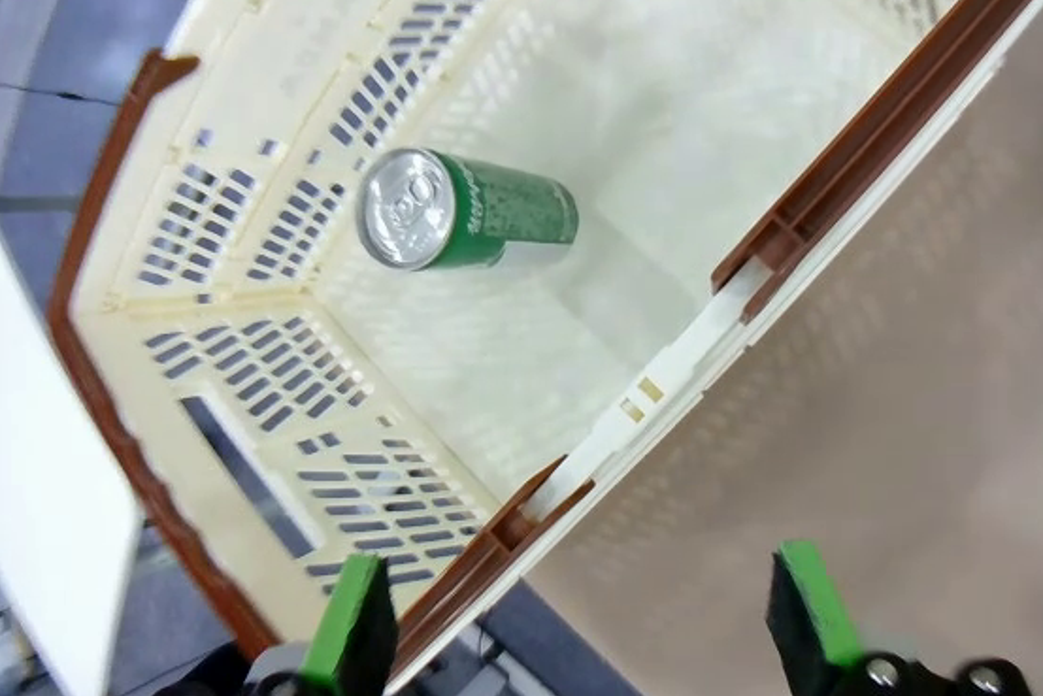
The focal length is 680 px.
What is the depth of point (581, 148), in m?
0.37
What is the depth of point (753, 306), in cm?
16.0
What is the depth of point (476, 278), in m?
0.41
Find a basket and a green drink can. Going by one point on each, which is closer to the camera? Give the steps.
Basket: at (302, 402), depth: about 37.2 cm
Green drink can: at (436, 212), depth: about 26.5 cm
Comparison: 26.5 < 37.2
Closer to the camera: green drink can
